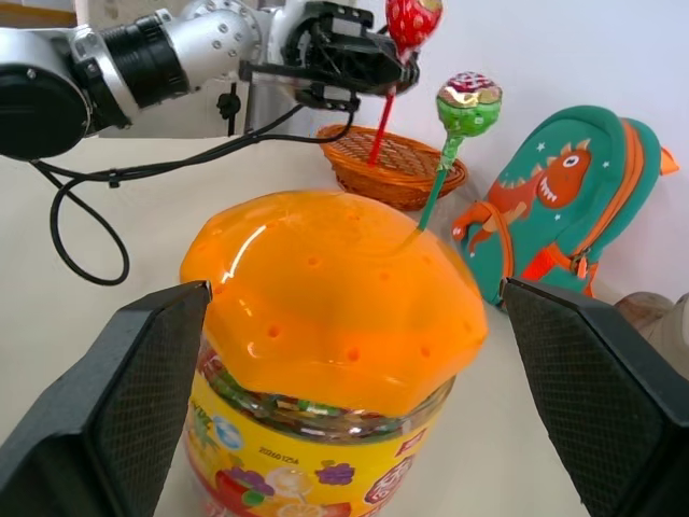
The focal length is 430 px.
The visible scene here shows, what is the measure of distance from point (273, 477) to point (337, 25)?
0.268 m

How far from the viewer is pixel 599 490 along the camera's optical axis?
6.7 centimetres

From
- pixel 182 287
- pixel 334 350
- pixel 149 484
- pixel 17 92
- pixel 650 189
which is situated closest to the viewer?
pixel 149 484

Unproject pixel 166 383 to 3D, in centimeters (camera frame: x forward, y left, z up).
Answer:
(7.5, 3.0, -2.2)

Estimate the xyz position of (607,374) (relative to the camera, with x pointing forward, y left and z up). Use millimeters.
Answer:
(65, -42, -18)

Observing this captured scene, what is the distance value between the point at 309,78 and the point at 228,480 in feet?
0.804

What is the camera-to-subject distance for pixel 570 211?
49.2cm

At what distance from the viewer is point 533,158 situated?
1.919 ft

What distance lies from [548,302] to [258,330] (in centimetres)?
9.1

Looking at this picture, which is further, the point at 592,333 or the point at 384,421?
the point at 384,421

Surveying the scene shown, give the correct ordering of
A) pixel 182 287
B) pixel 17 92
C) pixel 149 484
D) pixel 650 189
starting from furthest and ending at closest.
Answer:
pixel 650 189, pixel 17 92, pixel 182 287, pixel 149 484

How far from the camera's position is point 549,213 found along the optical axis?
20.29 inches

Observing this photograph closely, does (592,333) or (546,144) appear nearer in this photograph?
(592,333)

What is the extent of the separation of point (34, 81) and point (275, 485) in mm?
255

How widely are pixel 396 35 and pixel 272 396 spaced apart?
24.2 centimetres

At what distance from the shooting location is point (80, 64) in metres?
0.263

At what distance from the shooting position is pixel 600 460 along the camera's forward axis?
0.218 feet

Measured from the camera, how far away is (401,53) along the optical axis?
28.6cm

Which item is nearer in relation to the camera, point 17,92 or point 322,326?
point 322,326

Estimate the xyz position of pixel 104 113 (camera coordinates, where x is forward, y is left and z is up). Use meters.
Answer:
(0.281, 0.155, 0.098)

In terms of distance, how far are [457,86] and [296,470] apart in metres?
0.178

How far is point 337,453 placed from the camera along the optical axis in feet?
0.544

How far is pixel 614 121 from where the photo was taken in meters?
0.483
